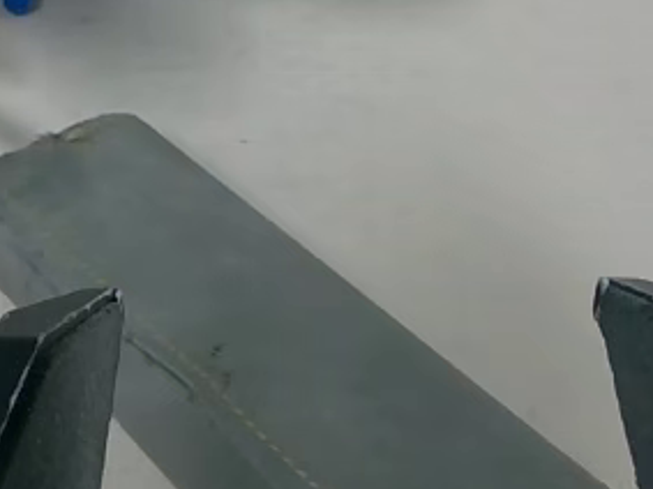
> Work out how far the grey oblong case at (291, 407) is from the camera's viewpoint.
17.1 centimetres
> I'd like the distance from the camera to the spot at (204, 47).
29.2 centimetres
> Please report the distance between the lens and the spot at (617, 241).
24.5 centimetres
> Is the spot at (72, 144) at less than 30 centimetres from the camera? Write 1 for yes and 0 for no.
1
